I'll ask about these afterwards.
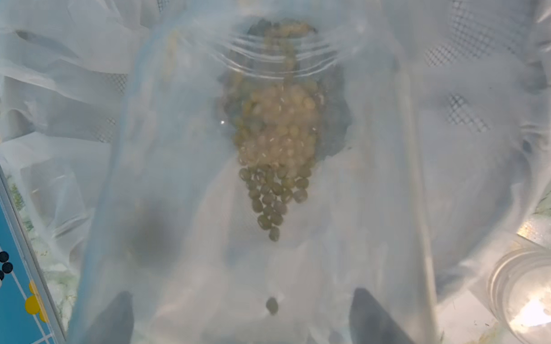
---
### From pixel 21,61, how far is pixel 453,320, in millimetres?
477

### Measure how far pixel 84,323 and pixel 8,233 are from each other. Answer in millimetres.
555

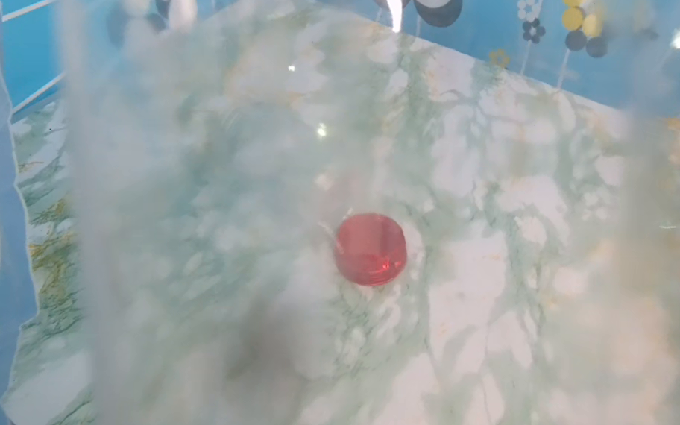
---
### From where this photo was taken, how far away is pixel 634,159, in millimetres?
500

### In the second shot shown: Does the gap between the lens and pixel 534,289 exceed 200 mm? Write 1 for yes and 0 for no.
1

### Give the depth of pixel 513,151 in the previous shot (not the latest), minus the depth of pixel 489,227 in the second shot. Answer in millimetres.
-335

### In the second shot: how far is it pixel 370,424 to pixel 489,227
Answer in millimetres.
207

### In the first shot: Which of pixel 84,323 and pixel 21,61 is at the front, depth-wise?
pixel 84,323

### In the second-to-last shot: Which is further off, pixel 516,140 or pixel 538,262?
pixel 538,262

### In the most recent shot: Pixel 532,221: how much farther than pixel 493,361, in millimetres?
92

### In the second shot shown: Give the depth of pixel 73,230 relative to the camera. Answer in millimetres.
454

